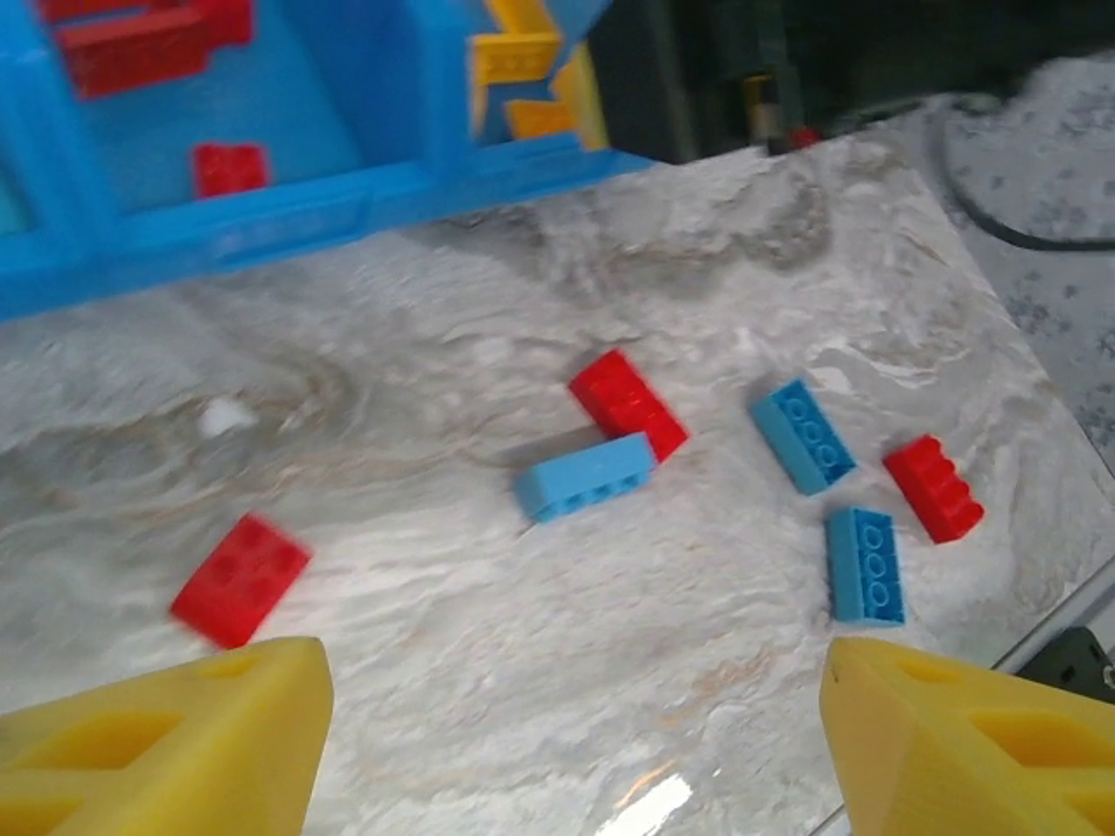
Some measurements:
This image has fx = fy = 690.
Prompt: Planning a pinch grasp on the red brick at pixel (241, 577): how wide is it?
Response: approx. 3 centimetres

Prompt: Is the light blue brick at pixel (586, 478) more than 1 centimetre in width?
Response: yes

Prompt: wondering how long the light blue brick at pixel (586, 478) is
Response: approx. 7 centimetres

